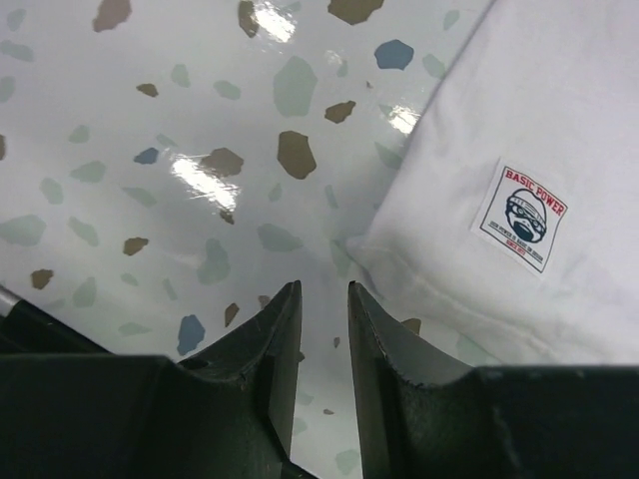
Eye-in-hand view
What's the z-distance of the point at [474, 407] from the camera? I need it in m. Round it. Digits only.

0.04

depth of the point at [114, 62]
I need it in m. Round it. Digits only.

0.16

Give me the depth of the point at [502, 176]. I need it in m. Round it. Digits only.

0.17

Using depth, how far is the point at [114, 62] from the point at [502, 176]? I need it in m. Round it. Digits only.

0.17

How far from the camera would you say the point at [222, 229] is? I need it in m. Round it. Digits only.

0.18

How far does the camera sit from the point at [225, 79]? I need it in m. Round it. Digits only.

0.16

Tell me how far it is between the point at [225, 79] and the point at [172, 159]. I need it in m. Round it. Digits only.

0.04

